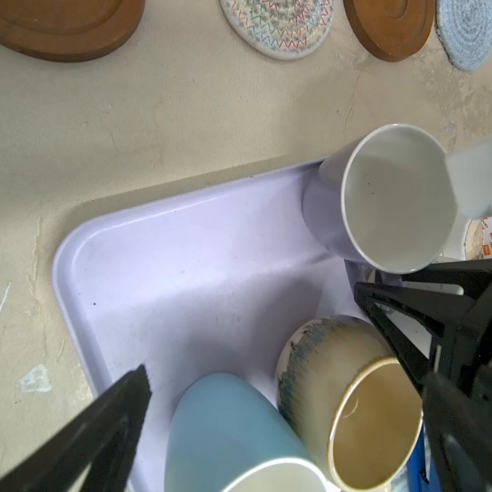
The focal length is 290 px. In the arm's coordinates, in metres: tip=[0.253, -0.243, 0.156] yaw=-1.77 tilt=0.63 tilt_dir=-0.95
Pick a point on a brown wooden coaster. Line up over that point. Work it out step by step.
Brown wooden coaster: pixel (388, 1)
Spot straight below the gripper: (198, 292)
Error right in the image: about 0.176 m
Error up in the image: about 0.246 m
Image right, in the arm's axes = (cos(yaw), sin(yaw)) = (cos(-1.77), sin(-1.77)) = (-0.198, -0.980)
Image up, in the arm's axes = (-sin(yaw), cos(yaw)) = (0.980, -0.198)
Move = error right * image right + error up * image up = 0.176 * (-0.198, -0.980) + 0.246 * (0.980, -0.198) = (0.206, -0.221) m
New position = tip + move = (0.253, -0.243) + (0.206, -0.221) = (0.459, -0.464) m
Length of the move = sqrt(0.206^2 + (-0.221)^2) = 0.302 m
Lined up already (within 0.02 m)? 0.302 >= 0.02, so no
